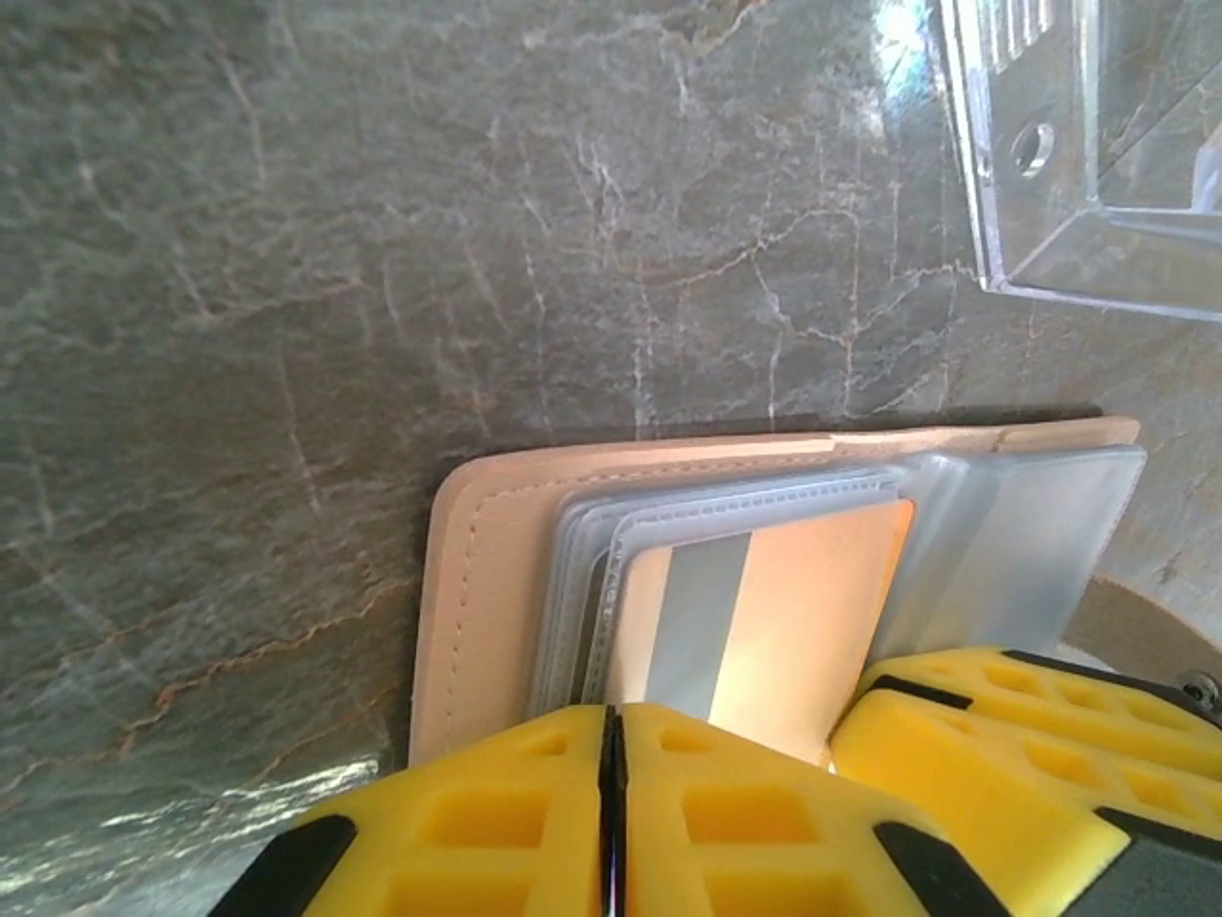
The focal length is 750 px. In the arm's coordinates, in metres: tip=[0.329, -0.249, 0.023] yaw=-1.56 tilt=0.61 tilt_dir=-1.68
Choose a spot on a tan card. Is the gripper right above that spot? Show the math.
Tan card: at (783, 602)
Spot straight below the gripper: (567, 687)
Gap right in the image: about 0.030 m
Gap up in the image: about 0.007 m
Image right, in the arm's axes = (cos(yaw), sin(yaw)) = (cos(-1.56), sin(-1.56)) = (0.011, -1.000)
Image up, in the arm's axes = (-sin(yaw), cos(yaw)) = (1.000, 0.011)
Move = gap right * image right + gap up * image up = 0.030 * (0.011, -1.000) + 0.007 * (1.000, 0.011) = (0.007, -0.030) m
Goal = tip + move = (0.329, -0.249) + (0.007, -0.030) = (0.336, -0.279) m
Distance to move = sqrt(0.007^2 + (-0.030)^2) = 0.031 m
Lined up (within 0.02 m)? 0.031 >= 0.02, so no
